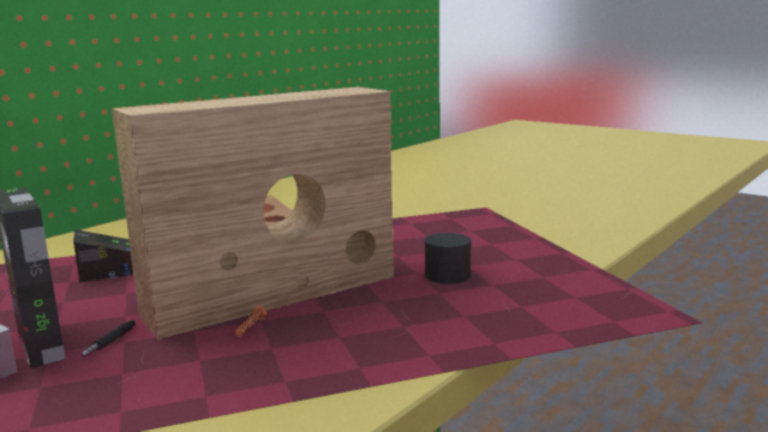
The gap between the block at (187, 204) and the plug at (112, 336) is 0.7 centimetres.
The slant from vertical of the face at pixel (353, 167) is 0°.
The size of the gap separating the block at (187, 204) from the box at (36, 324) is 5.9 centimetres.
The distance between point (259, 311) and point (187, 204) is 9.6 centimetres.
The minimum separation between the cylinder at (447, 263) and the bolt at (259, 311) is 14.4 centimetres.
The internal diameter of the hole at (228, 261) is 1.4 centimetres.
